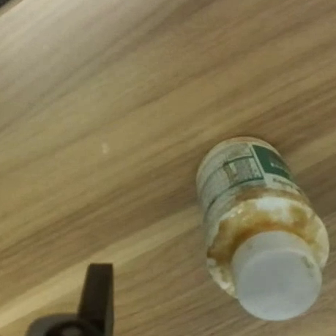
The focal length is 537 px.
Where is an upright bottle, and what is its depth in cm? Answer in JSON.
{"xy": [254, 197], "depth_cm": 17.8}
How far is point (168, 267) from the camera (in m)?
0.274
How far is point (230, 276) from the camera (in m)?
0.180
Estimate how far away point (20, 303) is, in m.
0.287
